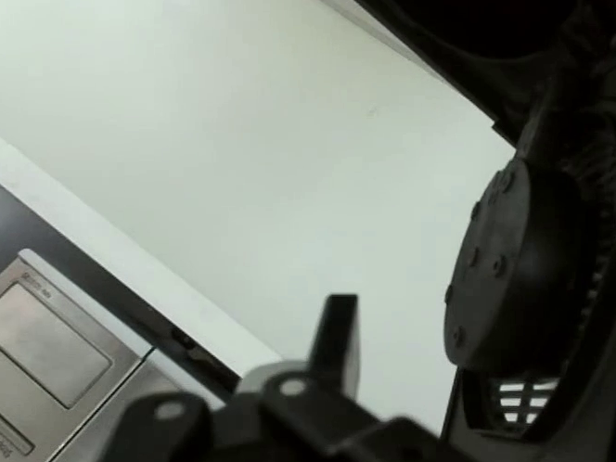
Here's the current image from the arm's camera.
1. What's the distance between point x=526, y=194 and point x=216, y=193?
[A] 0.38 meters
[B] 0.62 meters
B
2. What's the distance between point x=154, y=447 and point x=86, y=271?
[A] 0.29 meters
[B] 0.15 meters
A
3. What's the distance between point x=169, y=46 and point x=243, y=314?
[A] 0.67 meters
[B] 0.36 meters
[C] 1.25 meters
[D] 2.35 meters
B
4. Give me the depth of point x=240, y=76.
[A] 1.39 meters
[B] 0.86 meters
B
